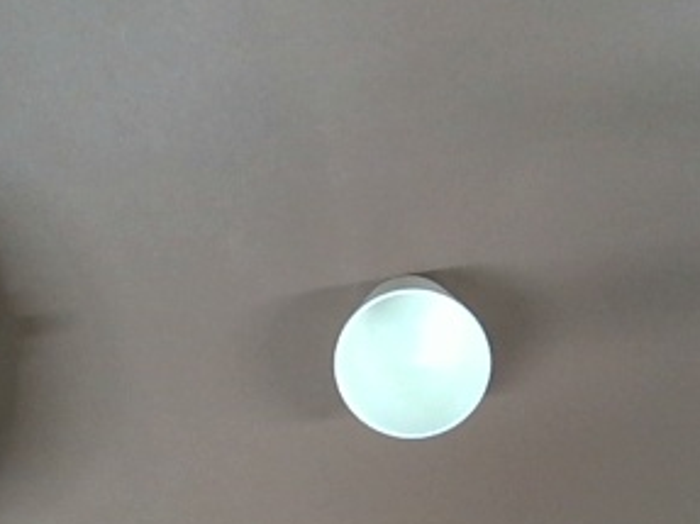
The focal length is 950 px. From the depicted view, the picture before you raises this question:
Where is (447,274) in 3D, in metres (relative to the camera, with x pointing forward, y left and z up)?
(0.538, -0.056, -0.008)

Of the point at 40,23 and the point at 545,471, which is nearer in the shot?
the point at 40,23

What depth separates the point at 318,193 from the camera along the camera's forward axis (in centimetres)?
53.2

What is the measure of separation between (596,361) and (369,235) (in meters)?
0.151

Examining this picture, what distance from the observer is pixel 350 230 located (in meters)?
0.535

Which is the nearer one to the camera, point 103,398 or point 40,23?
point 40,23

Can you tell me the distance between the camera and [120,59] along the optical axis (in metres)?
0.523

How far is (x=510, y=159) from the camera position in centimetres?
52.5

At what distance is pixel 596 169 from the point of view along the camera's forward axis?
0.524 m

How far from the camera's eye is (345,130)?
52.6cm

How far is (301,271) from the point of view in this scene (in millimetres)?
541

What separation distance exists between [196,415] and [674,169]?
30.6 centimetres

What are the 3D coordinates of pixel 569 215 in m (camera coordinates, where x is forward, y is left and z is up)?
(0.530, -0.122, 0.025)

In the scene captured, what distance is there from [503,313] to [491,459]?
0.296ft

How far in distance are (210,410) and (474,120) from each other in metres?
0.225

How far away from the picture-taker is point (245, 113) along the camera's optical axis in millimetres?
525

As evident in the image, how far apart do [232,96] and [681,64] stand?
24.0 centimetres

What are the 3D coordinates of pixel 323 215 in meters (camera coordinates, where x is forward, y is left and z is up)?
(0.534, 0.014, 0.024)

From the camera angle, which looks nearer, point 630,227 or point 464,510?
point 630,227

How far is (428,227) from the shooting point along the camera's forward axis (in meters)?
0.533

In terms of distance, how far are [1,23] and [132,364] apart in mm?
197
